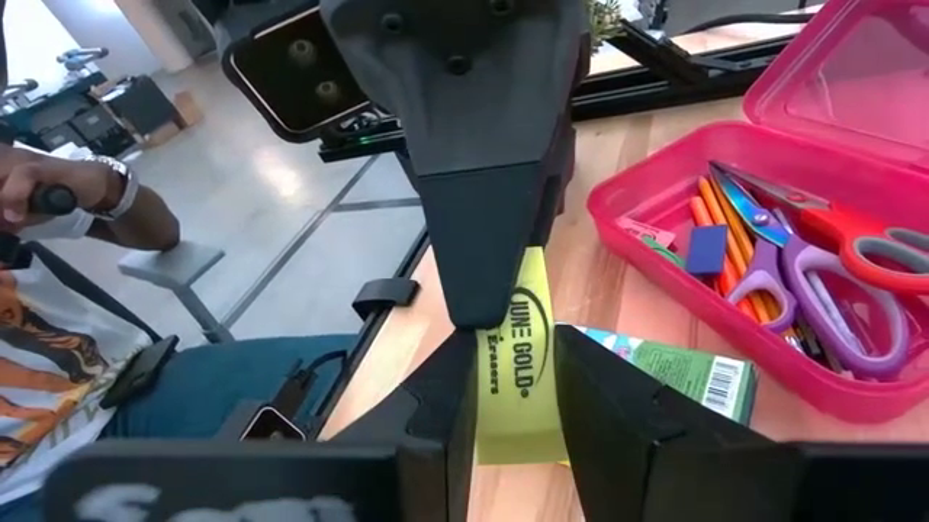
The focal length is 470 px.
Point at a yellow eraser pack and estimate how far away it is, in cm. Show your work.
Position in the image: (514, 363)
Endpoints: (521, 264), (521, 463)
Span in the image = 463 - 264 = 199 px
Real span ≈ 4.4 cm
Depth = focal length * real span / span in the image = 470 * 4.4 / 199 = 10.4 cm
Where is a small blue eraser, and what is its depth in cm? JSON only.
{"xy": [707, 250], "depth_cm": 29.5}
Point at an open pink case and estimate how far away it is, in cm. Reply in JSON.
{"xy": [871, 174], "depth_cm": 27.8}
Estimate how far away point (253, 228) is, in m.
2.704
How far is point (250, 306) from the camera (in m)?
2.095
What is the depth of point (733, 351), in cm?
25.9
